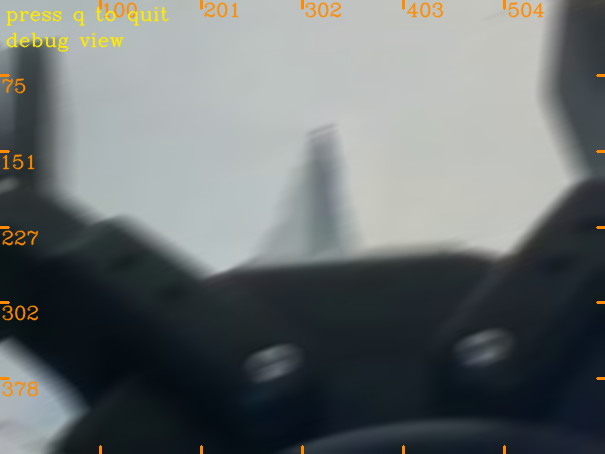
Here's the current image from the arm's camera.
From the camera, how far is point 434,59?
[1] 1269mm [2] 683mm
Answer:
2
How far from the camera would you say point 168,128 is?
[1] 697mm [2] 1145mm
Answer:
1
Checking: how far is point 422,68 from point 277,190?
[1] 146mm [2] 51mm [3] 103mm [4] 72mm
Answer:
3
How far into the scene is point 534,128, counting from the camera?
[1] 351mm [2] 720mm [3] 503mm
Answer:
2
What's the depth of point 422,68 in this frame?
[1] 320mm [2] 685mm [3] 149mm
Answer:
2
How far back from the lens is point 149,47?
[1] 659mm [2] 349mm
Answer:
1
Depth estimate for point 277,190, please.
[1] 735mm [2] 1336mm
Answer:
1
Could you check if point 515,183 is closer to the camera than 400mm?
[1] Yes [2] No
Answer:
2
